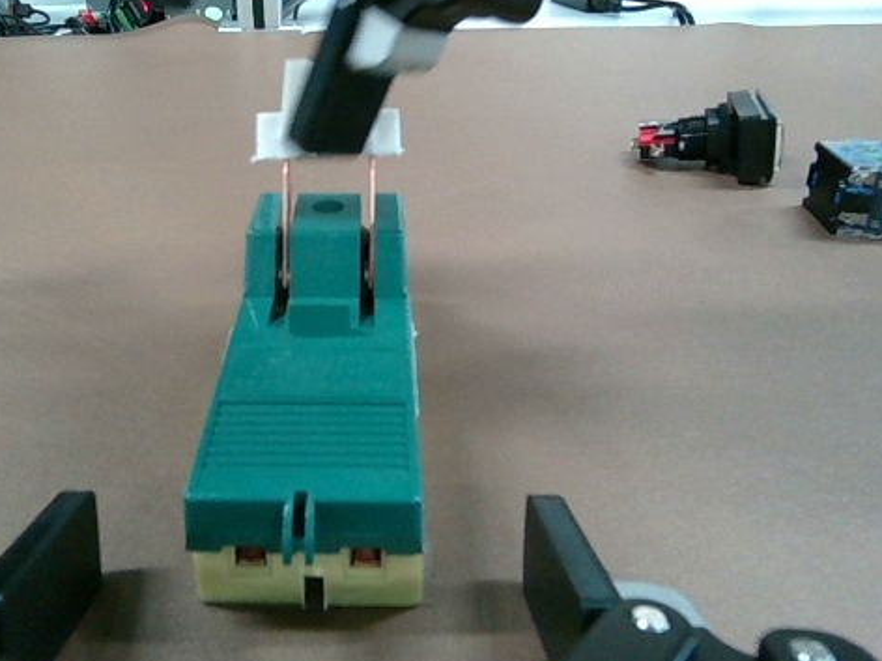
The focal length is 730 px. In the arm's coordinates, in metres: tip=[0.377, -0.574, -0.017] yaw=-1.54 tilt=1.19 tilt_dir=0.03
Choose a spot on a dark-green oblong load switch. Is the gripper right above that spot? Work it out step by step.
Dark-green oblong load switch: at (307, 422)
Where the gripper would land: (309, 537)
Error right in the image ≈ 0.001 m
Error up in the image ≈ -0.003 m
Image right, in the arm's axes = (cos(yaw), sin(yaw)) = (cos(-1.54), sin(-1.54)) = (0.031, -1.000)
Image up, in the arm's axes = (-sin(yaw), cos(yaw)) = (1.000, 0.031)
Move = error right · image right + error up · image up = 0.001 · (0.031, -1.000) + (-0.003) · (1.000, 0.031) = (-0.003, -0.001) m
Target = tip + move = (0.377, -0.574) + (-0.003, -0.001) = (0.374, -0.575) m
Distance to move = √((-0.003)² + (-0.001)²) = 0.003 m
Lined up (within 0.02 m)? 0.003 < 0.02, so yes
